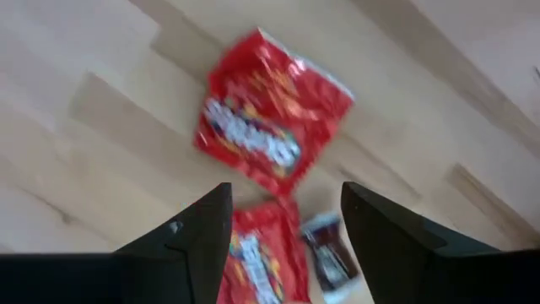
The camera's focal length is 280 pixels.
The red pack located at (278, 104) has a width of 7.2 cm.
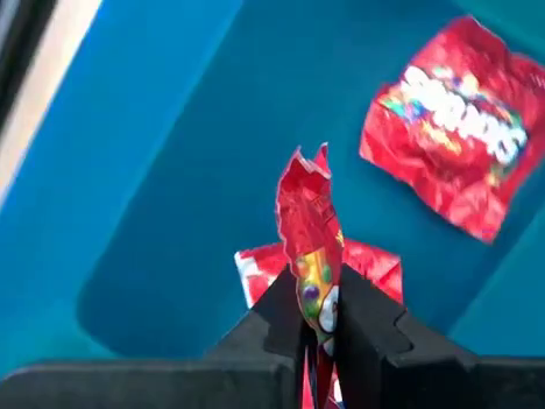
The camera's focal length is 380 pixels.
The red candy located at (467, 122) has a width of 7.0 cm.
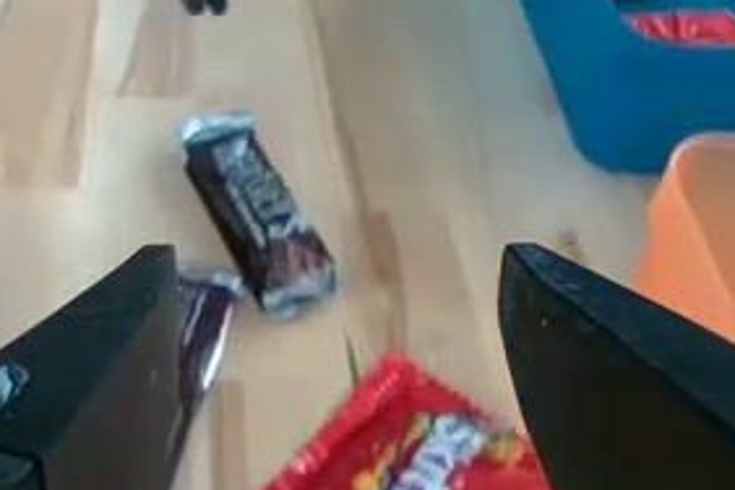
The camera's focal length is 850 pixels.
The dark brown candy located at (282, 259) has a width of 2.6 cm.
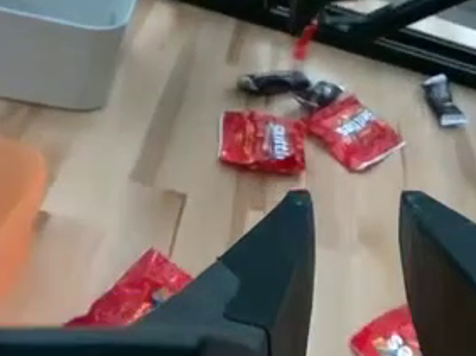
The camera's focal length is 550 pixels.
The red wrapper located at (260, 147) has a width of 7.0 cm.
